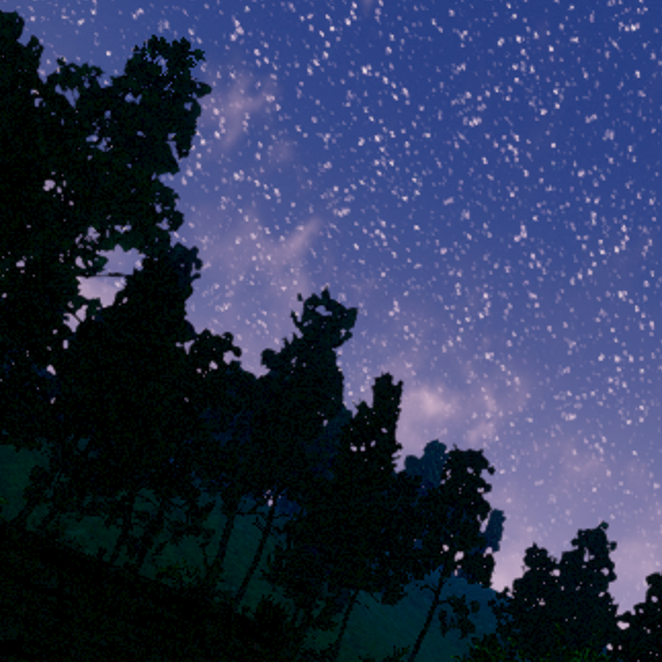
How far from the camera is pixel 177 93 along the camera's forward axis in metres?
75.6

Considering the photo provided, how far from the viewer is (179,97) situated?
260 ft

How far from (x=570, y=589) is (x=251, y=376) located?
43.8 metres

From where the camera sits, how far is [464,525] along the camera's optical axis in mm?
65712

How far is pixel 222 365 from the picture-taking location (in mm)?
62804

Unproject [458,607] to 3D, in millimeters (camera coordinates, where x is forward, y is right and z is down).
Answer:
(64009, 13036, 28550)

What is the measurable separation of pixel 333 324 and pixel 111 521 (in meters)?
35.4

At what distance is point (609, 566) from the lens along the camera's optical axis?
2804 inches

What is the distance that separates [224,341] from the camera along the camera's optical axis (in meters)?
63.1

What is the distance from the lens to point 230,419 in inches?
2766

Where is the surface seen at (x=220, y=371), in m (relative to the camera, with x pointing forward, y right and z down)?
(62.88, -10.30, 4.00)

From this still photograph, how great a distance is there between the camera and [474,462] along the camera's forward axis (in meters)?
69.9

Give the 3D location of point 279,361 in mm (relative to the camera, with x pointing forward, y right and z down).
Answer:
(76700, -5819, 3703)

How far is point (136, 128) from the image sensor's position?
71.8m
